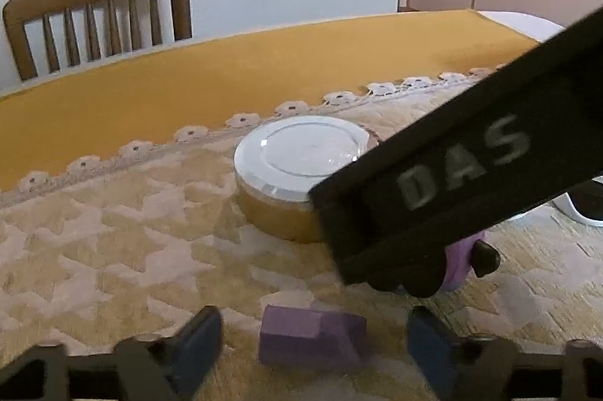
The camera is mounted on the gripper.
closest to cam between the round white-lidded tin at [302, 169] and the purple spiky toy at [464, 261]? the purple spiky toy
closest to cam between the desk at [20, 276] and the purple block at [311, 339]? the purple block
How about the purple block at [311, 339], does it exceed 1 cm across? yes
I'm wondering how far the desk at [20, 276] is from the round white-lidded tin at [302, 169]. approx. 0.146 m
